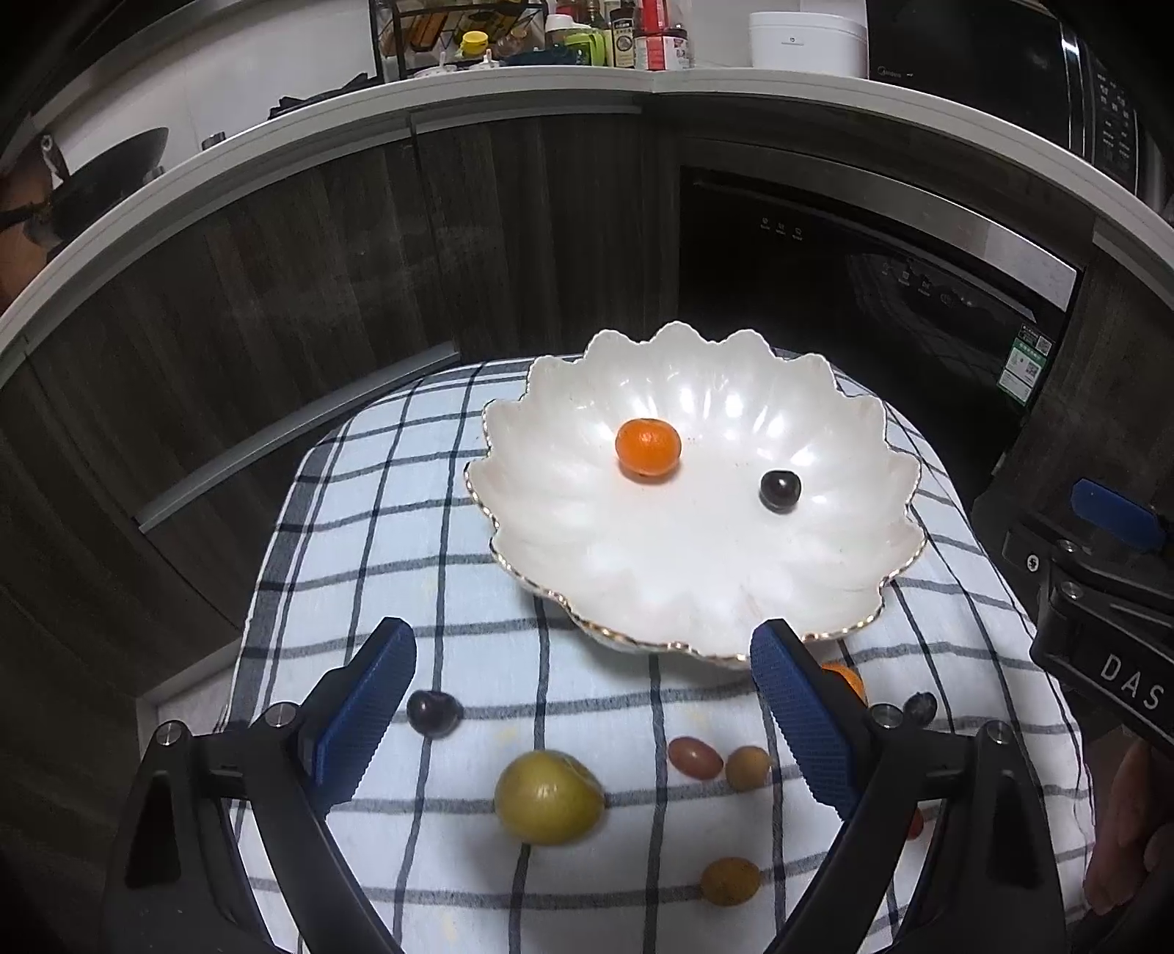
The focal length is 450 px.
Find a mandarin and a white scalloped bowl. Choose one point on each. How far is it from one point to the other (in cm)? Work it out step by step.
Mandarin: at (646, 446), depth ≈ 30.3 cm
White scalloped bowl: at (587, 543), depth ≈ 28.9 cm
Offset across the image ≈ 7.6 cm
Depth offset = 30.3 − 28.9 = 1.4 cm
Straight-line distance = √(offset across the image² + depth offset²) = √(7.6² + 1.4²) = 7.7 cm
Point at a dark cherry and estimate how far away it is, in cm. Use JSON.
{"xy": [778, 489], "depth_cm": 28.5}
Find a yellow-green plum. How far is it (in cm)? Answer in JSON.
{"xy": [547, 795], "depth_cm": 15.6}
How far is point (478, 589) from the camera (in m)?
0.277
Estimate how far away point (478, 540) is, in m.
0.305
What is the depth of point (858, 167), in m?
0.345
